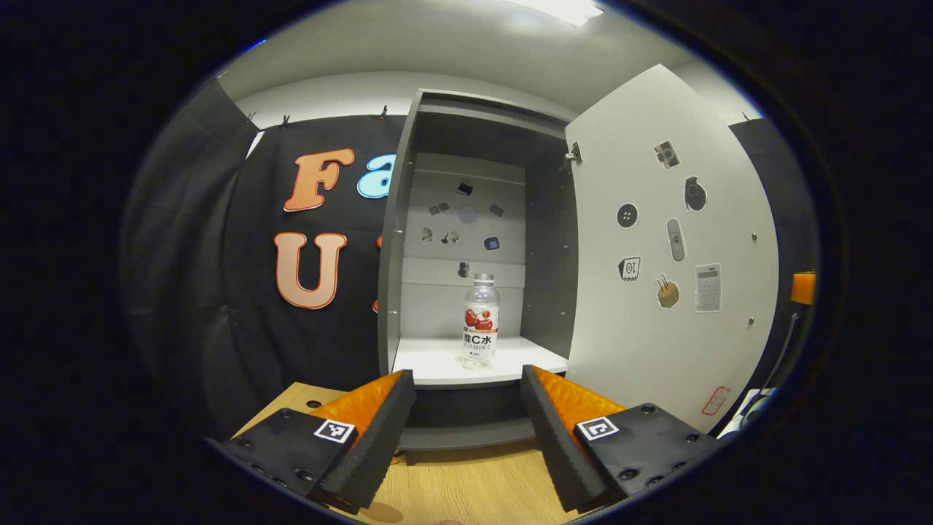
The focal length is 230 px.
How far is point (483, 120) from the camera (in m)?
0.419
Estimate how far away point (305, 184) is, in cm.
72.3
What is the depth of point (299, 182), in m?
0.718
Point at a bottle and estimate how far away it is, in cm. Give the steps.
Position in the image: (481, 312)
Opposite edges: (463, 321), (498, 322)
Size in pixels = √((498 − 463)² + (322 − 321)²) = 35 px
Real size ≈ 6.3 cm
Depth = focal length × real size ÷ size in pixels = 230 × 6.3 ÷ 35 = 41.4 cm
